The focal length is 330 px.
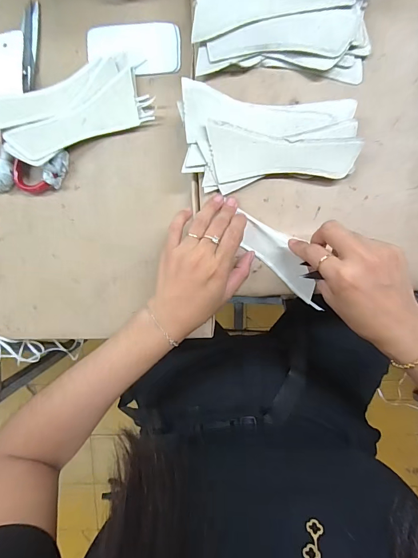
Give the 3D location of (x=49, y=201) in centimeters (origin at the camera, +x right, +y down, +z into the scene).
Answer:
(-19.9, -9.7, 41.5)

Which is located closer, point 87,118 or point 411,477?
point 87,118

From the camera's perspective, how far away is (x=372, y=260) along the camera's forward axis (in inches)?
11.04

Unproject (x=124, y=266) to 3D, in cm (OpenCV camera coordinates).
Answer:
(-10.9, -1.5, 42.5)

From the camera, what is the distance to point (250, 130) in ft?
1.124

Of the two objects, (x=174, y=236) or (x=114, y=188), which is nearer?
(x=174, y=236)

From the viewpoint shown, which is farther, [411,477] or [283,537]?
[411,477]

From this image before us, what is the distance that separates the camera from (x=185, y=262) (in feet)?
1.083

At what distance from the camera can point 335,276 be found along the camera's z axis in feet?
0.939

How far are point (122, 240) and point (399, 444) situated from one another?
4.391ft

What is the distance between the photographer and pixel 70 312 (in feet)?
1.394

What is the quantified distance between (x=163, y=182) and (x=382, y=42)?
275 millimetres

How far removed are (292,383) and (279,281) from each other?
0.415 ft

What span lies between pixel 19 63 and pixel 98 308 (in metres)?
0.303

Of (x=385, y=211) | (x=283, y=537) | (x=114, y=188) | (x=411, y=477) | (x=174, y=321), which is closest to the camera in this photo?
(x=283, y=537)

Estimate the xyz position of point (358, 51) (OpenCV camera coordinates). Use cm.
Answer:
(15.3, -23.2, 34.5)

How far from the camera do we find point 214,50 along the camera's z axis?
1.117 ft

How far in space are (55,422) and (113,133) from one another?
0.324 m

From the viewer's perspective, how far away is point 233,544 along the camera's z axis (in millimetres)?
195

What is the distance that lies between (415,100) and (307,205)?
0.150 metres

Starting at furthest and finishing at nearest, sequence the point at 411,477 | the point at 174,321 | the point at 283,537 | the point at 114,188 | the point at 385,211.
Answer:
the point at 411,477 → the point at 114,188 → the point at 385,211 → the point at 174,321 → the point at 283,537

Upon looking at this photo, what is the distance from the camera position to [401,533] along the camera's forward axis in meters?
0.193

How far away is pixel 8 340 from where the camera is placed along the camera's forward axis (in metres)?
0.445
